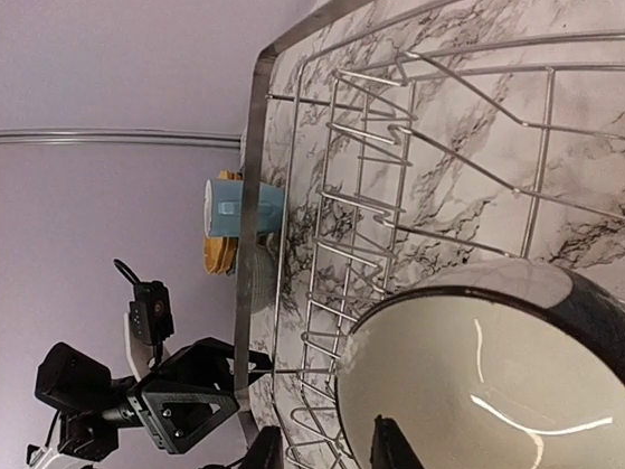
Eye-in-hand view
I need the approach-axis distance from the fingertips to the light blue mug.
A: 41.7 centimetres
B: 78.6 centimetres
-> A
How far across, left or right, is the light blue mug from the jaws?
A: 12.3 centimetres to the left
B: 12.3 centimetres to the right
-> A
